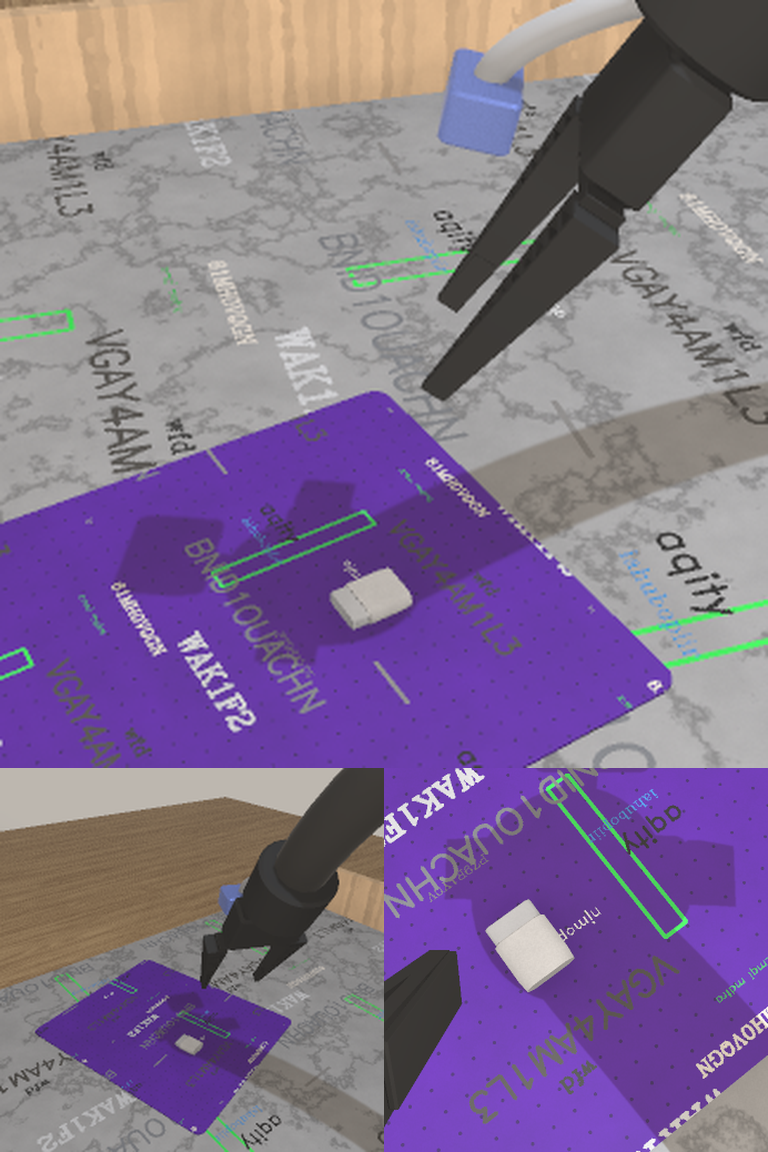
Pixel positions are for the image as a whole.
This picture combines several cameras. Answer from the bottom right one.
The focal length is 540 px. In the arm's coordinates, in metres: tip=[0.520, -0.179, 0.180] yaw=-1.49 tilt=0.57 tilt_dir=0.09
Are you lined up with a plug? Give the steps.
Plug: at (530, 946)
Where the gripper would land: (629, 1008)
Error right in the image ≈ -0.043 m
Error up in the image ≈ 0.025 m
Image right, in the arm's axes = (cos(yaw), sin(yaw)) = (cos(-1.49), sin(-1.49)) = (0.081, -0.997)
Image up, in the arm's axes = (-sin(yaw), cos(yaw)) = (0.997, 0.081)
Move = error right × image right + error up × image up = -0.043 × (0.081, -0.997) + 0.025 × (0.997, 0.081) = (0.021, 0.045) m
New position = tip + move = (0.520, -0.179) + (0.021, 0.045) = (0.541, -0.134) m
Length of the move = √(0.021² + 0.045²) = 0.050 m
Lined up (within 0.02 m)? 0.050 ≥ 0.02, so no
